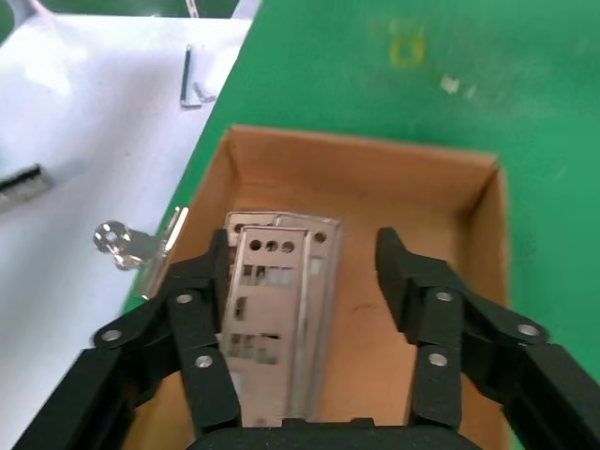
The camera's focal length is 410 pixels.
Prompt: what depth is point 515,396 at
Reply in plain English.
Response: The camera is separated from point 515,396 by 105 mm.

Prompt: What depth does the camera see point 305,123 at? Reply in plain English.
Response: Seen from the camera, point 305,123 lies at a depth of 357 mm.

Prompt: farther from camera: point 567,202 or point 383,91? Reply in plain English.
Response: Checking point 567,202 against point 383,91, the farther from the camera turns out to be point 383,91.

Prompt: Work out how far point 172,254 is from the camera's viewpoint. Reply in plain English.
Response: From the lens, point 172,254 is about 231 mm away.

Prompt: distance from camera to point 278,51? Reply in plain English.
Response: In this image, the depth of point 278,51 is roughly 411 mm.

